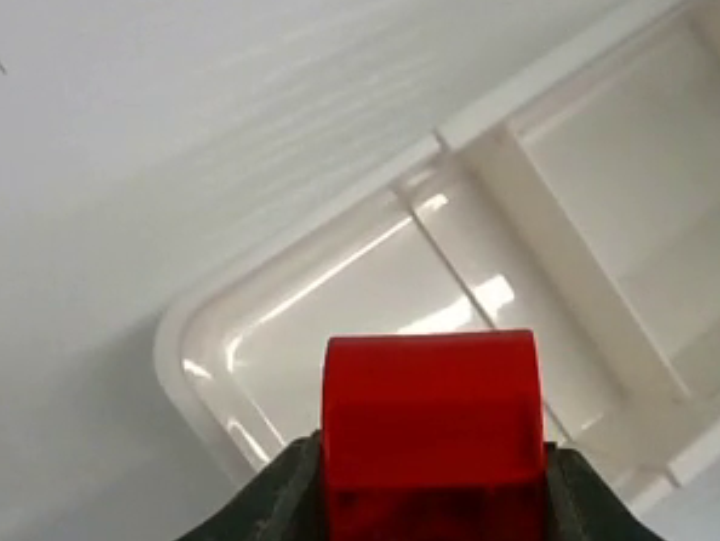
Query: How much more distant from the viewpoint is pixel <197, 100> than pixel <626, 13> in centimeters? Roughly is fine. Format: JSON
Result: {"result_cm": 4}
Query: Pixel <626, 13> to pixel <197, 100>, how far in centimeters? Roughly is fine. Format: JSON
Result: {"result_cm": 11}
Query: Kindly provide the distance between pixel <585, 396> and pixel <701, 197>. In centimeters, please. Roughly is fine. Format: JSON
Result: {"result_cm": 7}
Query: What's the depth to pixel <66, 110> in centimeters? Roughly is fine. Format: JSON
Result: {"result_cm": 26}
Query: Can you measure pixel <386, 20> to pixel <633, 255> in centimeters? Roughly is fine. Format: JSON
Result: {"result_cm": 10}
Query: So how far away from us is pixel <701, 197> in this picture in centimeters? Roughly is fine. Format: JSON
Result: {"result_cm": 28}
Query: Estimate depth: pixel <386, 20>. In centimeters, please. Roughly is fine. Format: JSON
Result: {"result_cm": 28}
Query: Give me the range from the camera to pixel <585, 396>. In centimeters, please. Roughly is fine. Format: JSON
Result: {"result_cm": 26}
